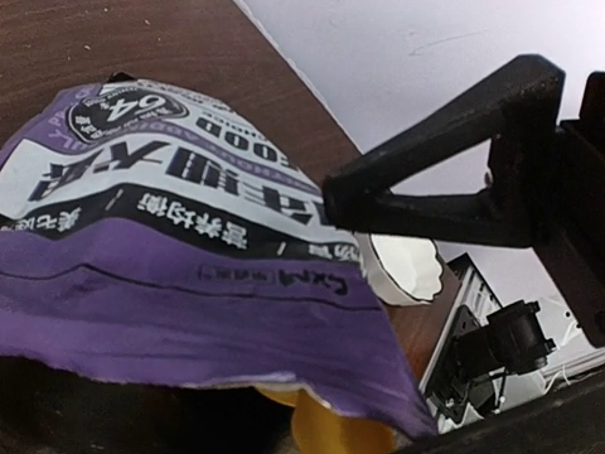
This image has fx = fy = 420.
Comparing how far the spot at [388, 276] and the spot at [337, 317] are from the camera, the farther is the spot at [388, 276].
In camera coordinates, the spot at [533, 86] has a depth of 101 mm.
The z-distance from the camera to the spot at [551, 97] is 103 mm.
